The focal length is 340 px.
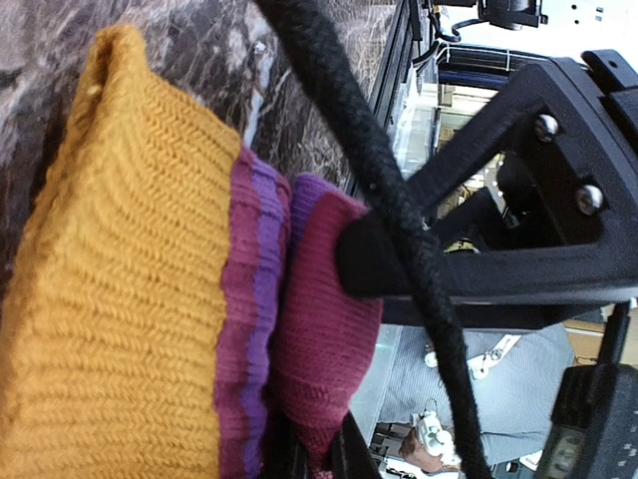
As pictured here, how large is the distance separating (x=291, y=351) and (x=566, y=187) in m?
0.078

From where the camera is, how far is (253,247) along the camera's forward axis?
6.9 cm

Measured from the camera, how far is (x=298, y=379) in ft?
0.241

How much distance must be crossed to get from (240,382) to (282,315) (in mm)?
19

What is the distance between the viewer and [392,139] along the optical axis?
0.245m

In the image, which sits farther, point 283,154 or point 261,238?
point 283,154

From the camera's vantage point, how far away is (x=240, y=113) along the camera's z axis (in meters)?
0.079

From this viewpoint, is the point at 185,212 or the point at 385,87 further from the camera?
the point at 385,87

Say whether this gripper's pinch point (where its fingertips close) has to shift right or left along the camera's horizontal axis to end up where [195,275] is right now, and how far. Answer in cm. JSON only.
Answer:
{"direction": "left", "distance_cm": 2.2}

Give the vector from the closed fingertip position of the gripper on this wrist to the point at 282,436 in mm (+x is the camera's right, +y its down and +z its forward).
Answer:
(-9, -5, -18)

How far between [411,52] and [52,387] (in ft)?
1.235

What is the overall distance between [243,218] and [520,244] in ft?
0.354

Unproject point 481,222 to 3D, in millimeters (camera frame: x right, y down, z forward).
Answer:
(66, -7, 120)

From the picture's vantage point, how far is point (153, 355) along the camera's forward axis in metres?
0.047

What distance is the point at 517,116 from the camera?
71mm

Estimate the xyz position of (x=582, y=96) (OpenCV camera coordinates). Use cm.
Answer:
(7.2, -3.8, 6.5)

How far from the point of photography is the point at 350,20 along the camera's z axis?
0.137 meters

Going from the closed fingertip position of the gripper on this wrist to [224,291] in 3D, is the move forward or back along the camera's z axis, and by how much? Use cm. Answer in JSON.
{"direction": "back", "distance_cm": 2.8}

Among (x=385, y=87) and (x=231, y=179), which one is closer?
(x=231, y=179)

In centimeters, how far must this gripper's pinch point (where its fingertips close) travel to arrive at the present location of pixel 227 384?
4.2

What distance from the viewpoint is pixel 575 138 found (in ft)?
0.208

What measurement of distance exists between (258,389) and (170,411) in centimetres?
2.5

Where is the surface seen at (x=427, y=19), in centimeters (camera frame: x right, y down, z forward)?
(14.0, -26.7, 33.8)

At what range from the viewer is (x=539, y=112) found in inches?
2.74

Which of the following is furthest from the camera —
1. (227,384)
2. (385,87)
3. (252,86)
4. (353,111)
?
(385,87)

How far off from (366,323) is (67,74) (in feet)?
0.260

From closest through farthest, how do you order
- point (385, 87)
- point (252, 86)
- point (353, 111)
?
1. point (353, 111)
2. point (252, 86)
3. point (385, 87)
